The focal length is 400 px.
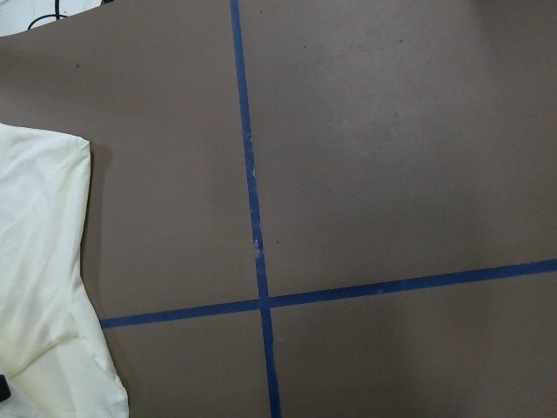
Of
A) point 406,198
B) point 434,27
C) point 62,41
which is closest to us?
point 406,198

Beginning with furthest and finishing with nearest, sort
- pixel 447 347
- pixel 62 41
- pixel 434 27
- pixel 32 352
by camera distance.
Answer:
pixel 62 41 > pixel 32 352 > pixel 434 27 > pixel 447 347

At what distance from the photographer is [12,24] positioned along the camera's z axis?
2.318 ft

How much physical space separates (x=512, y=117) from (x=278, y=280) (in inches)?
10.58

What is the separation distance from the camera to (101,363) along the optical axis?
0.408 metres

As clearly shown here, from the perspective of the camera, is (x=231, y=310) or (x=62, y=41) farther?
(x=62, y=41)

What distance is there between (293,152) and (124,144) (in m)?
0.205

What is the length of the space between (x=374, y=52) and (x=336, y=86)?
53 mm

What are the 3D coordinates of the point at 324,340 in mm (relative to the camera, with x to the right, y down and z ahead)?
(41, 124, 374)

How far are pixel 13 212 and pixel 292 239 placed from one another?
1.153 feet

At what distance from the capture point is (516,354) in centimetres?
33.6

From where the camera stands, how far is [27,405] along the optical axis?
43.1 cm

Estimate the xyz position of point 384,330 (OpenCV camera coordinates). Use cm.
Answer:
(9.5, 11.1, 36.4)

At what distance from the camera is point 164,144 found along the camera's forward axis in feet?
1.506

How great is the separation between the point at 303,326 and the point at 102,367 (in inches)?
8.27

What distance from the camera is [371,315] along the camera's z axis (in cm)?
36.9

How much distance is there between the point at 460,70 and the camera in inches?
15.51

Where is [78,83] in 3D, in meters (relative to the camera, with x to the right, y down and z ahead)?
(-0.254, -0.158, 0.509)

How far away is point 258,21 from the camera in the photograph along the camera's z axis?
0.461 m

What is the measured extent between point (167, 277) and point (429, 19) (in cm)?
38.1

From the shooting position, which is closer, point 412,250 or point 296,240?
point 412,250

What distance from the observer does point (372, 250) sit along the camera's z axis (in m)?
0.380

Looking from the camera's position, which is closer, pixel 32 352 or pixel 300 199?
pixel 300 199
